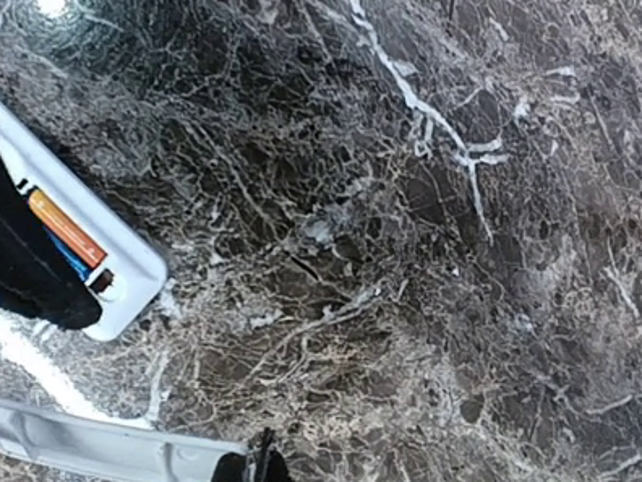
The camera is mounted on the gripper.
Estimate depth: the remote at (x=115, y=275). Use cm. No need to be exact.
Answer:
23 cm.
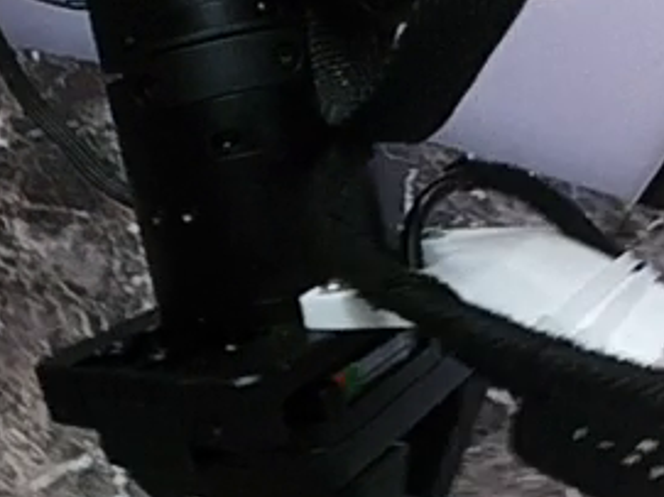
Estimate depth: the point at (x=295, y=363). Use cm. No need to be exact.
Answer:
14 cm.
